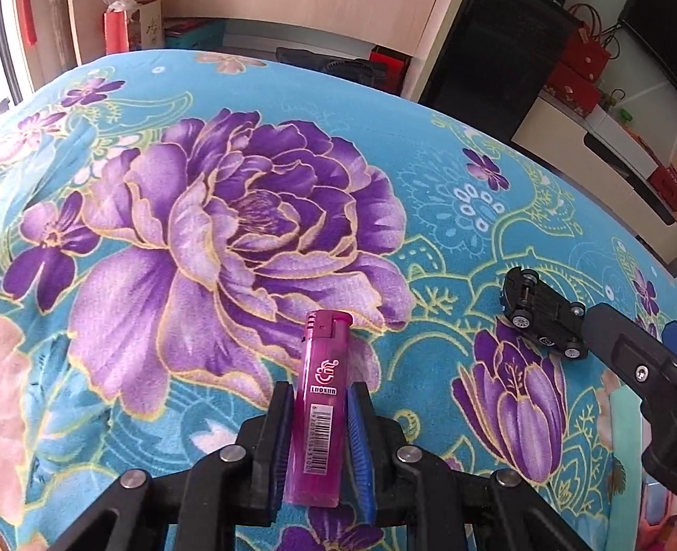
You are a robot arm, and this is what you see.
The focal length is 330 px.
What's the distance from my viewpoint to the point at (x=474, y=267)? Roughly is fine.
Along the camera's viewing axis, the point at (x=474, y=267) is 0.19 m out.

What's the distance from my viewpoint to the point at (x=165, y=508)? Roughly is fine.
Along the camera's viewing axis, the point at (x=165, y=508) is 0.05 m out.

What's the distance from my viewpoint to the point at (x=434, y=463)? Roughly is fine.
Along the camera's viewing axis, the point at (x=434, y=463) is 0.07 m out.

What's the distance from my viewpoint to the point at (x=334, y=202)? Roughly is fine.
Along the camera's viewing axis, the point at (x=334, y=202) is 0.19 m out.

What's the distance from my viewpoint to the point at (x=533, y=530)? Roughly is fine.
Along the camera's viewing axis, the point at (x=533, y=530) is 0.05 m out.

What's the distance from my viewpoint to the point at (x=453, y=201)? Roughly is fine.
Along the camera's viewing axis, the point at (x=453, y=201) is 0.21 m out.

